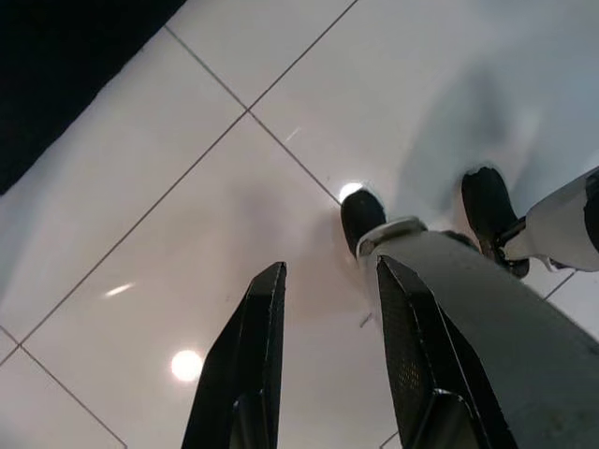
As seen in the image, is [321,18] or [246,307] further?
[321,18]

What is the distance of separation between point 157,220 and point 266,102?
0.902 ft

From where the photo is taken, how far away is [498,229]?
23.60 inches

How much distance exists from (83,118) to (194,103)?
0.640 ft

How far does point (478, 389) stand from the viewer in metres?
0.068

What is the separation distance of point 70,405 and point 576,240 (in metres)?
0.851

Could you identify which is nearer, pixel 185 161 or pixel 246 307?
pixel 246 307

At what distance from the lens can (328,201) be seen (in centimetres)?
64.3

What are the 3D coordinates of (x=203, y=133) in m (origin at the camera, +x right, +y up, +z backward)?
(-0.166, 0.149, -0.635)

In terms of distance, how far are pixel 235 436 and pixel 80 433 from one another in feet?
2.781

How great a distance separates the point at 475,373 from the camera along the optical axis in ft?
0.232

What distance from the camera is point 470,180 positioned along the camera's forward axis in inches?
24.48

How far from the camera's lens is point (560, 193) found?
419 millimetres

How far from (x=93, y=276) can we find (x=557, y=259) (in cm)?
71.6

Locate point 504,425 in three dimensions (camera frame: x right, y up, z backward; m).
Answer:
(0.034, -0.035, -0.063)

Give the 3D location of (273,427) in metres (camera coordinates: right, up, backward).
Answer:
(-0.006, -0.045, -0.082)

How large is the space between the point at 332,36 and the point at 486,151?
12.61 inches

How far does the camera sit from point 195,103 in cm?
63.2

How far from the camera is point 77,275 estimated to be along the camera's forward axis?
26.53 inches

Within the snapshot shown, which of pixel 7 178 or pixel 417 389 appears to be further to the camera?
pixel 7 178

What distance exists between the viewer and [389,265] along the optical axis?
0.103 meters
